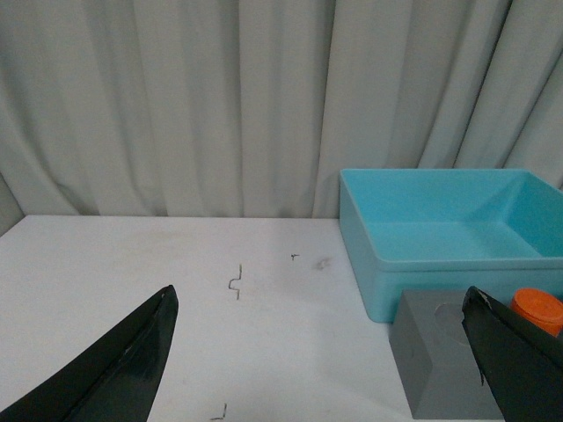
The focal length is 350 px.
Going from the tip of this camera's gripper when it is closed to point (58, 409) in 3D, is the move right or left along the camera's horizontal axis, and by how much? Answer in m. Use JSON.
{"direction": "left", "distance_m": 0.047}

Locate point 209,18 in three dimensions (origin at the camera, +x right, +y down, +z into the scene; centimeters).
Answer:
(-9.0, -24.9, 43.8)

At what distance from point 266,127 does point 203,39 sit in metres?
0.14

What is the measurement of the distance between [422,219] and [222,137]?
0.36 meters

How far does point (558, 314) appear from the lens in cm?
32.5

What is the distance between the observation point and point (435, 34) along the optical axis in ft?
1.50

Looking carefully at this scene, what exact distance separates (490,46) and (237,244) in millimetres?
451

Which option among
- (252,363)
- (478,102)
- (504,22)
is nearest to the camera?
(252,363)

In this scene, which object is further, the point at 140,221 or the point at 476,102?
the point at 140,221

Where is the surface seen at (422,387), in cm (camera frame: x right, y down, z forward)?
(12.2, 14.8, 30.1)

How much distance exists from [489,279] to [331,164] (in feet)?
0.89

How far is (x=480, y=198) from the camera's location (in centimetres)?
58.6

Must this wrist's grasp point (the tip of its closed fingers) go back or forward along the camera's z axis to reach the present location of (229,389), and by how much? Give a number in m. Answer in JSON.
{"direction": "forward", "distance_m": 0.244}

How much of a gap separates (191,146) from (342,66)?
9.65 inches

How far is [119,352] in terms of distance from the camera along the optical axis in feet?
0.24

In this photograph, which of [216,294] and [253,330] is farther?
[216,294]

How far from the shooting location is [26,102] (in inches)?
19.74

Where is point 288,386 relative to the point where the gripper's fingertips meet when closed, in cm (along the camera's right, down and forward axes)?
(-0.1, 14.9, 24.8)

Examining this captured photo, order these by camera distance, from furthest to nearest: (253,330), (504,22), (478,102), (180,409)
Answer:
1. (478,102)
2. (504,22)
3. (253,330)
4. (180,409)

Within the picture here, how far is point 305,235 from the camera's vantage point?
0.57 metres

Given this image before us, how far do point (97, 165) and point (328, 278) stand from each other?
396 mm

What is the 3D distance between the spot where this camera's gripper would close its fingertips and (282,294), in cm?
36.7

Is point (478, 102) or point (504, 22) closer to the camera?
point (504, 22)

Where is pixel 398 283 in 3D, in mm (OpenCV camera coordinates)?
(125, 72, 375)

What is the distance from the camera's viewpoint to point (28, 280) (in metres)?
0.48

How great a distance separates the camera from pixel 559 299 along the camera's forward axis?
0.40m

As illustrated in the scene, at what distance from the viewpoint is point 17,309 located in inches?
17.09
